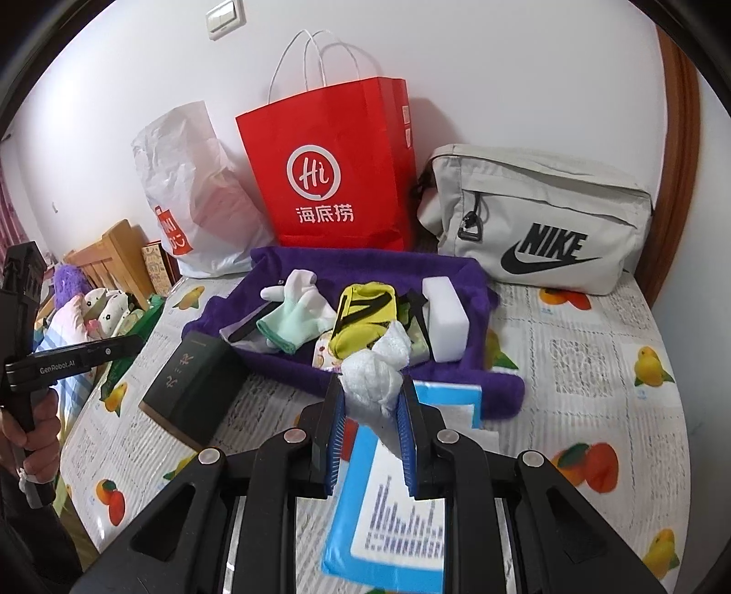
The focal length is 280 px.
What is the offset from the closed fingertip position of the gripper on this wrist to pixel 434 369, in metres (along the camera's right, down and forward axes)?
(0.059, 0.021, 0.133)

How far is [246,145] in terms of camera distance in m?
0.342

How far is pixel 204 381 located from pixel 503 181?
0.402m

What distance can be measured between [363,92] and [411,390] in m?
0.325

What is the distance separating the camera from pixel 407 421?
0.087 metres

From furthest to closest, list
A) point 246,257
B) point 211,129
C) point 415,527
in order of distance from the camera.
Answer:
point 246,257 > point 211,129 > point 415,527

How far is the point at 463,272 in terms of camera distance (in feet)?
1.111

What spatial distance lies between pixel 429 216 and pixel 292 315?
0.228m

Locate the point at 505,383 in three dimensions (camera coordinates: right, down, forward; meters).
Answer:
(0.121, 0.066, 0.227)

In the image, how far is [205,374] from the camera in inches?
9.67

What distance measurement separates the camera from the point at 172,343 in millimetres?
372

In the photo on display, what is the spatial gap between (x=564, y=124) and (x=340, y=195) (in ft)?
1.236

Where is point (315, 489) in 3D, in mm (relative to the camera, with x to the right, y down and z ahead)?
(-15, 48, 63)

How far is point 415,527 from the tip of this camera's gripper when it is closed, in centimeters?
9.9

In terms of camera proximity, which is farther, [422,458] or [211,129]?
[211,129]

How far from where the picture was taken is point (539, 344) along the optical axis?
0.280m

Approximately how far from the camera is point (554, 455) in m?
0.189

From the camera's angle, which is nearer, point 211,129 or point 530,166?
point 530,166

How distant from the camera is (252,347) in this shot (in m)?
0.294

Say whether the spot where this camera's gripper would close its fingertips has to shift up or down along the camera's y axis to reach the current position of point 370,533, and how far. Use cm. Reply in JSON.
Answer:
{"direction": "down", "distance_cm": 10.1}

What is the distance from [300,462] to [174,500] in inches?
1.50

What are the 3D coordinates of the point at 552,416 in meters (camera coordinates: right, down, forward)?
(0.174, 0.102, 0.217)

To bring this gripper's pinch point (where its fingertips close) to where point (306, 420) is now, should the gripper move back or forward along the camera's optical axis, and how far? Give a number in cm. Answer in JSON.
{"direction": "back", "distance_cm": 4.3}

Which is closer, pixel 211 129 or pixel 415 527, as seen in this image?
pixel 415 527

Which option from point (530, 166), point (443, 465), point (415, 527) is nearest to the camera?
point (443, 465)

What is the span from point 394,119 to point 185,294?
1.584ft

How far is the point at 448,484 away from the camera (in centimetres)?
6.1
